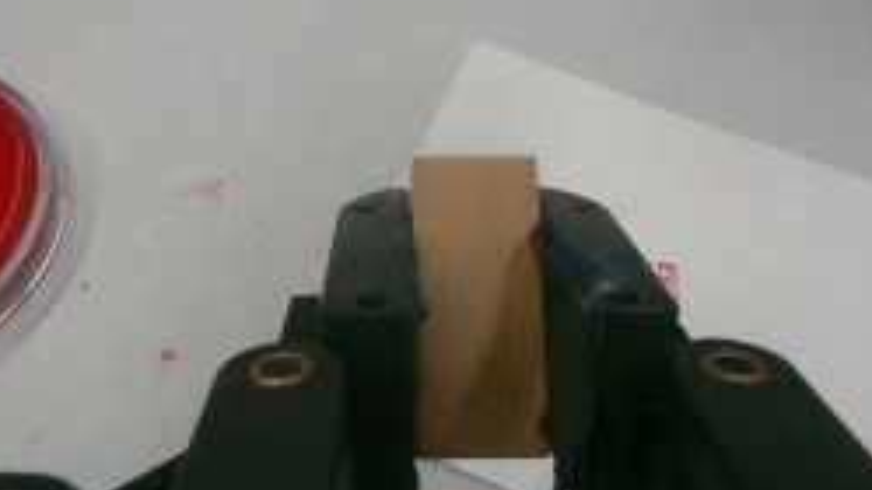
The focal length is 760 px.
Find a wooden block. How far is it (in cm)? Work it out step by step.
Pixel: (474, 194)
Endpoints: (475, 157), (483, 458)
Apparent size = sqrt((483 - 475)^2 + (458 - 157)^2) = 301 px
Real size ≈ 4.0 cm
Distance = focal length * real size / apparent size = 760 * 4.0 / 301 = 10.1 cm
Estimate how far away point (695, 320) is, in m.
0.171
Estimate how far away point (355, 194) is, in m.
0.186
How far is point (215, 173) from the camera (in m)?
0.190
